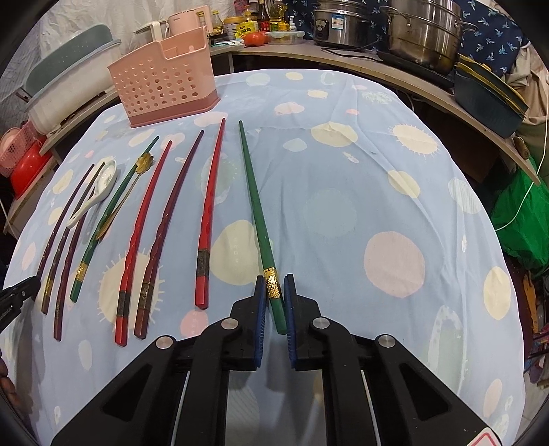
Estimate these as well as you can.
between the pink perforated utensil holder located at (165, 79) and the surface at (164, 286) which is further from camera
The pink perforated utensil holder located at (165, 79).
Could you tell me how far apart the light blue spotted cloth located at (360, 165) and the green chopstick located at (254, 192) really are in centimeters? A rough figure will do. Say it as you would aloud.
Ten centimetres.
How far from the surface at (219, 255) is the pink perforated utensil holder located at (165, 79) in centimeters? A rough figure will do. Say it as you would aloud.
Thirty centimetres.
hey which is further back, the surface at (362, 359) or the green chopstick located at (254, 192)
The green chopstick located at (254, 192).
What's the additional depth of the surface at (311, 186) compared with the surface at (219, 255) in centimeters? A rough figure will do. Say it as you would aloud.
Three centimetres.
